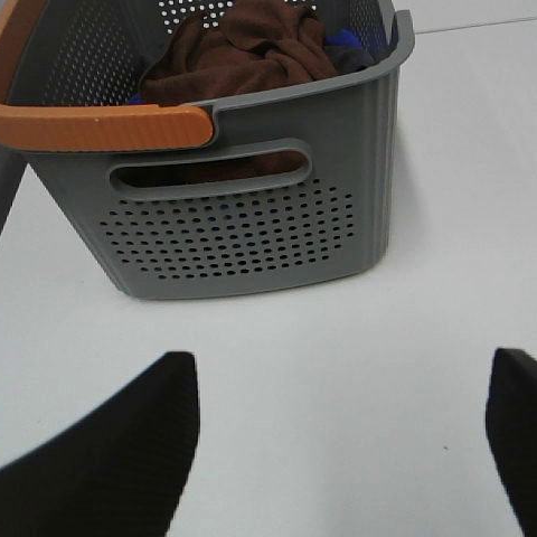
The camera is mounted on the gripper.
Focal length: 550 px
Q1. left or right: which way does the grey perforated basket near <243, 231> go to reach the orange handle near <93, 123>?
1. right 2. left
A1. 2

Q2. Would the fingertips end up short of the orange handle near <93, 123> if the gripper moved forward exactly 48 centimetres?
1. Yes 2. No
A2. 2

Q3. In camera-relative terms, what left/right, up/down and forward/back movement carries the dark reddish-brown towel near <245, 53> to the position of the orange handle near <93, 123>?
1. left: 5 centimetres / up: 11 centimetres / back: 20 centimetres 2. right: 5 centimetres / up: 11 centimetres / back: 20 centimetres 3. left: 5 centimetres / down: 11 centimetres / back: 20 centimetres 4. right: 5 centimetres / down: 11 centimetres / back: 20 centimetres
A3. 3

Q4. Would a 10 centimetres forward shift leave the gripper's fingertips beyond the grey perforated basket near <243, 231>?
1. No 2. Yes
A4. 1

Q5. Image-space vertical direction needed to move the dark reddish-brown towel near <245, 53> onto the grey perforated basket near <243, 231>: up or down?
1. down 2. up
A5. 1

